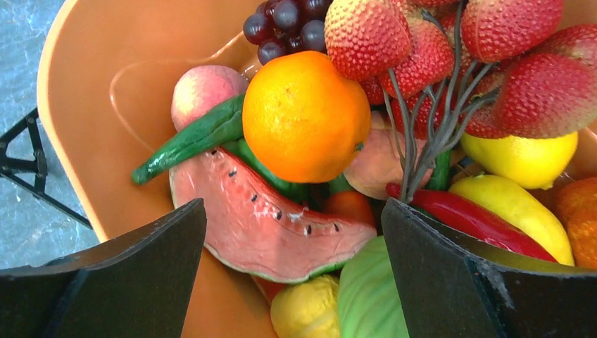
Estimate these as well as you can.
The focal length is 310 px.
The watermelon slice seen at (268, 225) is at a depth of 8 inches.
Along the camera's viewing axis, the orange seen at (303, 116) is 6 inches out.
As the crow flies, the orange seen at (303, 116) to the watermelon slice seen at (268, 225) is 3 inches.
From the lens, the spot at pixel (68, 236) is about 14 inches away.
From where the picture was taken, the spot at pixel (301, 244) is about 8 inches away.
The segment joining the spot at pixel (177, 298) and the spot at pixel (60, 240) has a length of 13 inches.
